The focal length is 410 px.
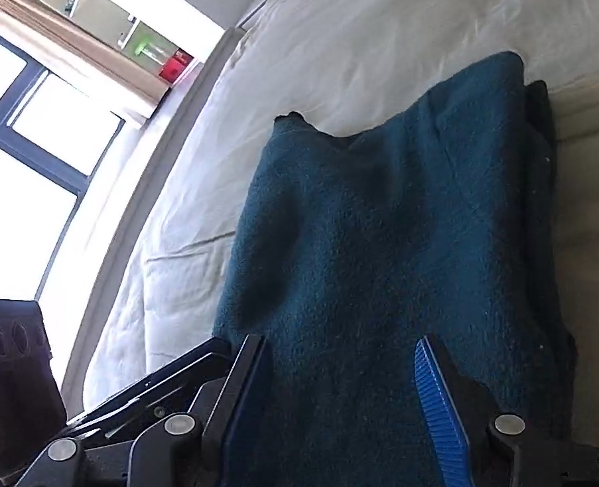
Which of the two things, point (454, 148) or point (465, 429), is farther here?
point (454, 148)

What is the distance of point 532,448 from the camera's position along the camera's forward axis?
0.205ft

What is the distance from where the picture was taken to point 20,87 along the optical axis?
2.27 m

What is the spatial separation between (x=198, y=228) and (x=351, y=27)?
1.141 ft

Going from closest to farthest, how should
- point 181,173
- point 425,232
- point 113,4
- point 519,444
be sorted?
1. point 519,444
2. point 425,232
3. point 181,173
4. point 113,4

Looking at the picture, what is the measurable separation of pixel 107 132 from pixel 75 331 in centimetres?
178.1

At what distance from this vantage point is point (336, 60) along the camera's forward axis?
486 millimetres

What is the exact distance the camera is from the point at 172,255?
1.960 feet

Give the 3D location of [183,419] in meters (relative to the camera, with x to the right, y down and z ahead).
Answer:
(-0.025, 0.037, 0.080)

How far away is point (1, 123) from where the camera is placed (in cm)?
219.8

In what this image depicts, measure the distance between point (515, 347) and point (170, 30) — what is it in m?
2.58

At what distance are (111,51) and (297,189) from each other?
2.77 meters

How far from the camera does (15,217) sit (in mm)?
2275

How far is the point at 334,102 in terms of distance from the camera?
0.43 m

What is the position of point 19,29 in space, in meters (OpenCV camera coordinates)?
(-1.957, -1.426, 2.048)

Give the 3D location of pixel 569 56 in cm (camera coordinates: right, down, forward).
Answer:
(17.4, -12.5, 20.8)

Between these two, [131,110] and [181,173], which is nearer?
[181,173]

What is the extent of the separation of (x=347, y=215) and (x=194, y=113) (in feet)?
5.87

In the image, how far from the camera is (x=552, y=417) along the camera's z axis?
0.11 meters

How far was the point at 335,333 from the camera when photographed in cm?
20.6

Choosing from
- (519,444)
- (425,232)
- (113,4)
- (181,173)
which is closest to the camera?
(519,444)

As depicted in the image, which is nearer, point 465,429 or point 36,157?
point 465,429

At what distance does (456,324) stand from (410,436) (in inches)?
1.97
